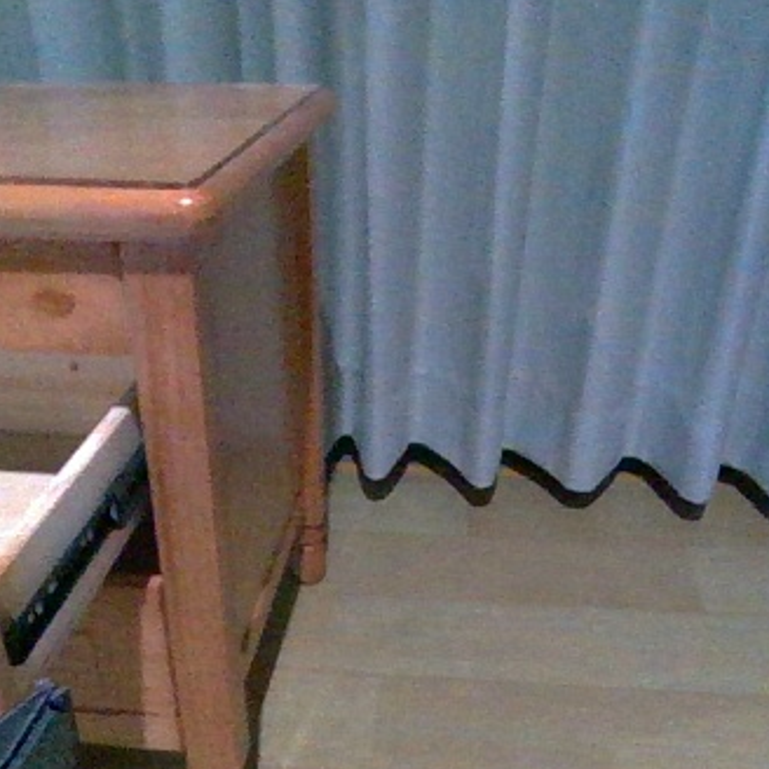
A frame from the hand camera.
Taken left-right from the claw, the nightstand located at [188, 198] is located 0.10 m to the left.
The nightstand located at [188, 198] lies at roughly 0.43 m from the camera.
